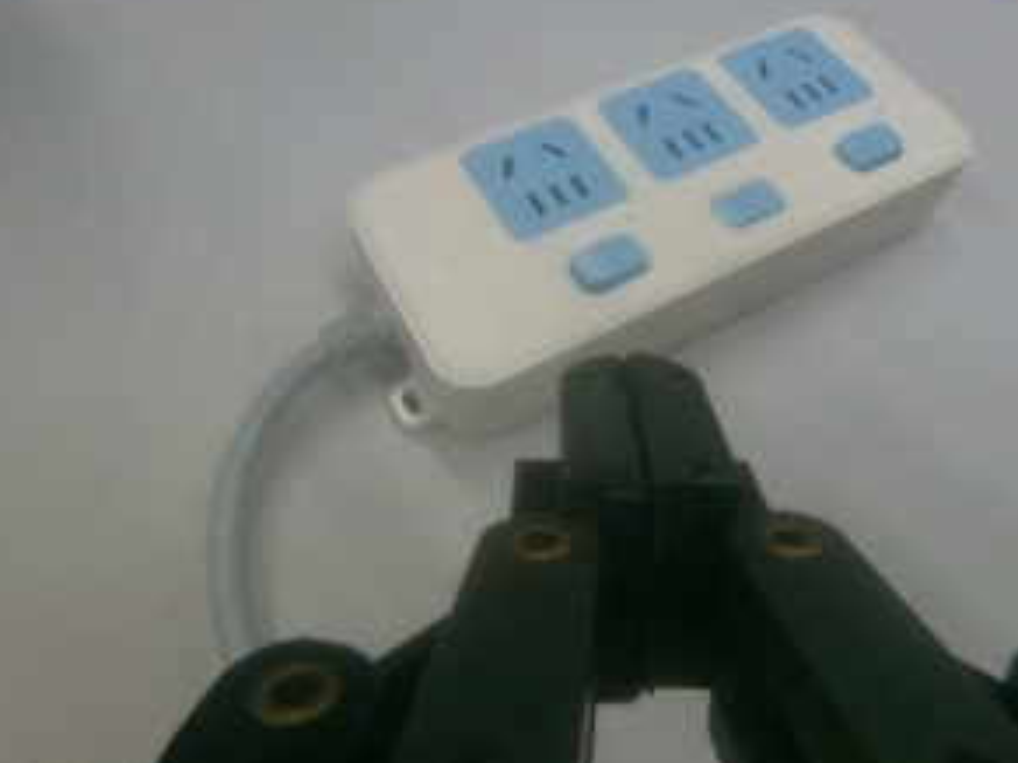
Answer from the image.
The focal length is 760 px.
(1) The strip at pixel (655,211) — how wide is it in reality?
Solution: Probably around 7.3cm.
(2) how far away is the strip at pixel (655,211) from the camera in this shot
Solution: 19.5cm, roughly.
